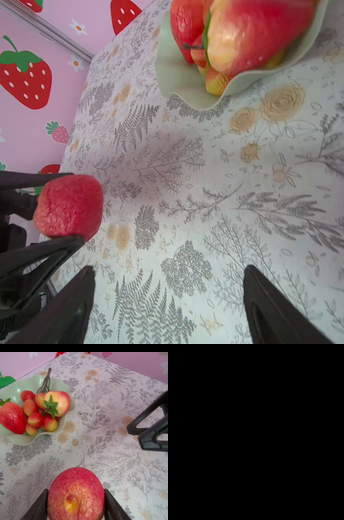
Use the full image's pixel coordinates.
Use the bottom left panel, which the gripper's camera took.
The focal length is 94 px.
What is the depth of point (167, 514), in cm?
18.2
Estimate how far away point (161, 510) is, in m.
0.18
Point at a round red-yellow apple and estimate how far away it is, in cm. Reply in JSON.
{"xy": [75, 494], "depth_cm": 7.2}
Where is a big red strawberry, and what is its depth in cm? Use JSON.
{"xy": [11, 417], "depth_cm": 22.3}
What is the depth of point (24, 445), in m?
0.21
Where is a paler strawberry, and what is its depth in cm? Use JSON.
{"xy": [60, 400], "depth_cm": 20.3}
